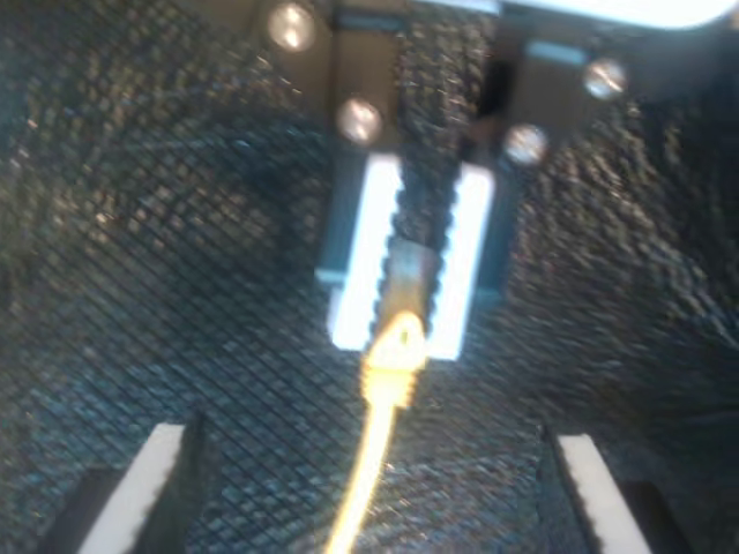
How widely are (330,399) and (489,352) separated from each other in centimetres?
10.1

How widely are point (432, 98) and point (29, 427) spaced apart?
0.312 meters

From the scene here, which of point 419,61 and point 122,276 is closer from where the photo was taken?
point 122,276

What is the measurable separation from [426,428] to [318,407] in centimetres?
6.6

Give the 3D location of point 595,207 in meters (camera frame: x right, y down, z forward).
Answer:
(0.140, -0.043, 0.454)

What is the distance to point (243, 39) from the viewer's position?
44.6 centimetres

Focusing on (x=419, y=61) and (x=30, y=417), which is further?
(x=419, y=61)

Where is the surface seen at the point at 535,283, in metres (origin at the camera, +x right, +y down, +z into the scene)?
(0.099, 0.006, 0.444)

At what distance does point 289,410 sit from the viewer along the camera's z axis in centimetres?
41.7

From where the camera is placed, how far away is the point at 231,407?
41.5 centimetres

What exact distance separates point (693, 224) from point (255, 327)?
0.287 m

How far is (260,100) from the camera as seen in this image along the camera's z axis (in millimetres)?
442

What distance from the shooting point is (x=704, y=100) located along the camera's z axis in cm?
47.4

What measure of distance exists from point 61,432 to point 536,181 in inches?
12.74

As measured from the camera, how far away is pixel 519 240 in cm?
44.7

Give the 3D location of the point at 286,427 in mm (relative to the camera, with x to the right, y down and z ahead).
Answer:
(-54, 91, 415)

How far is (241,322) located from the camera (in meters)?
0.424

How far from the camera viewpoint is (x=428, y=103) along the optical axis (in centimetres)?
45.2

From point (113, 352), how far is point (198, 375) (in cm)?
5.1

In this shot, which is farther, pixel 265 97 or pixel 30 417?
pixel 265 97

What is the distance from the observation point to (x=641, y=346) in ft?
1.457
